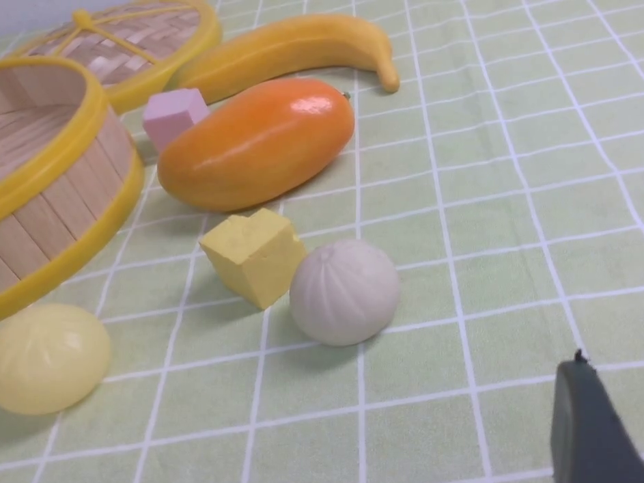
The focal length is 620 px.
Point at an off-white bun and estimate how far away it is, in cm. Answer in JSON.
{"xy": [344, 292], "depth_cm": 27.0}
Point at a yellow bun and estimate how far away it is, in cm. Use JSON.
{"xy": [47, 349], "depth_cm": 27.9}
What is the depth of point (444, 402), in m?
0.26
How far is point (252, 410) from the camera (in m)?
0.28
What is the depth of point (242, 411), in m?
0.28
